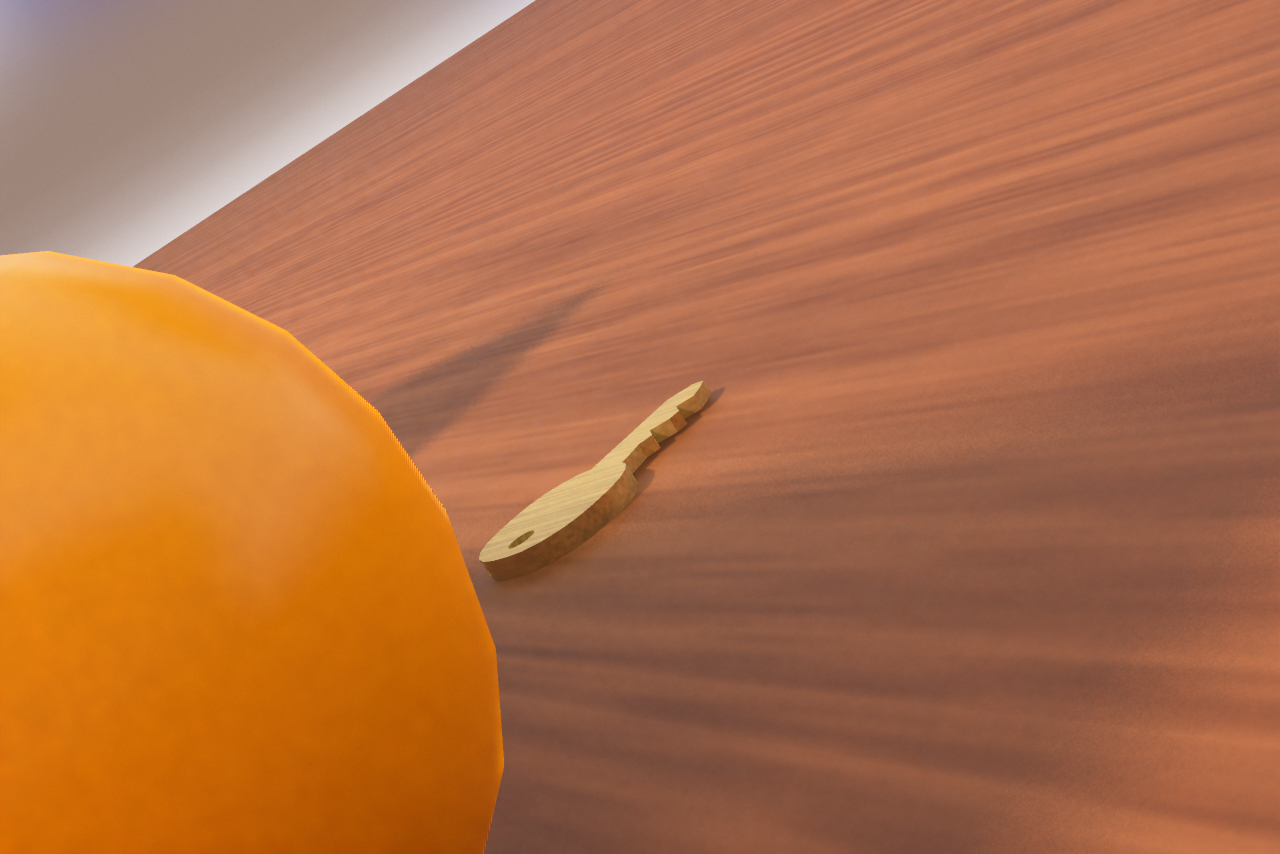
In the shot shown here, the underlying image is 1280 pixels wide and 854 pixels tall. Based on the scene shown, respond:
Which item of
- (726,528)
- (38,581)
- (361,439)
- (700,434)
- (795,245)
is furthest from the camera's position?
(795,245)

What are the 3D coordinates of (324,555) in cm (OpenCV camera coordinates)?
(-2.1, 0.8, 13.6)

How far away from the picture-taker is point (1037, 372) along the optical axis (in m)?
0.215

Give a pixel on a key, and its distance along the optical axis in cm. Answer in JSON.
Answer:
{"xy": [585, 496], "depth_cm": 26.7}

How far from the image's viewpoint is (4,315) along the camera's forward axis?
137 mm

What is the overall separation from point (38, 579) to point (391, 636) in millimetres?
25

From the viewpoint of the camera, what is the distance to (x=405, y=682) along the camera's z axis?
13.9 centimetres

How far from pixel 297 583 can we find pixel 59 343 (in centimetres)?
2.2

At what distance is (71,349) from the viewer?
13.5cm

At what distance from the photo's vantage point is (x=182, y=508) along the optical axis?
0.428 ft

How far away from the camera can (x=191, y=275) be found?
196.9cm

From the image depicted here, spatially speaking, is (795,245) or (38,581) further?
(795,245)

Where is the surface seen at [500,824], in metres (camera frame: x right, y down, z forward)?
(-0.013, 0.036, 0.189)

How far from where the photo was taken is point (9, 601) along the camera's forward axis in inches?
4.83

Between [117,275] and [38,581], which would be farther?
[117,275]

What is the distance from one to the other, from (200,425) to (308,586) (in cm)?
1.3

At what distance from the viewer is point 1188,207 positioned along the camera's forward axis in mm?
237

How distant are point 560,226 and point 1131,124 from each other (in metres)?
0.302
